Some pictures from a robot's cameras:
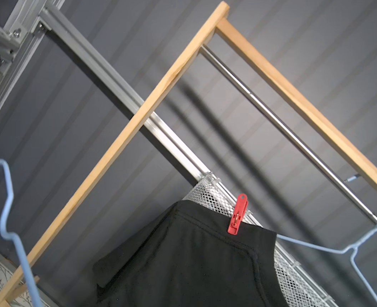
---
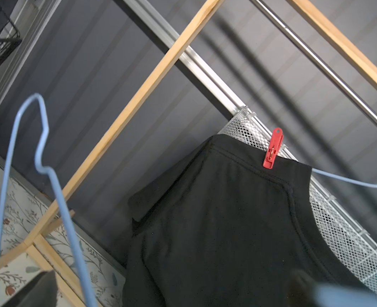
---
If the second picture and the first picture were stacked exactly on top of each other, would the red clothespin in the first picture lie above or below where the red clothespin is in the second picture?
below
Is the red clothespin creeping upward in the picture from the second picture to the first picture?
no
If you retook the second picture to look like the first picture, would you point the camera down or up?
up
